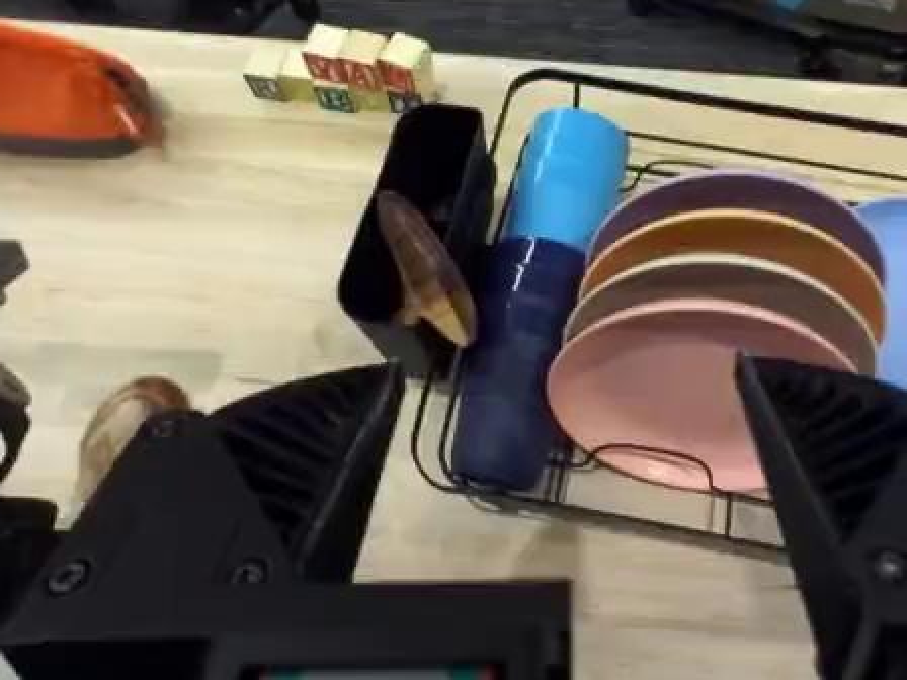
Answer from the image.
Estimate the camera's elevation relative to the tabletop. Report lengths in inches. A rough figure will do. 20
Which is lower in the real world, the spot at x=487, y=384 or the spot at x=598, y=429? spot at x=598, y=429
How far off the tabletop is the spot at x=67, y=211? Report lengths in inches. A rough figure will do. 0
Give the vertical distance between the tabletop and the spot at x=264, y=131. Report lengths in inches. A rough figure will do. 0
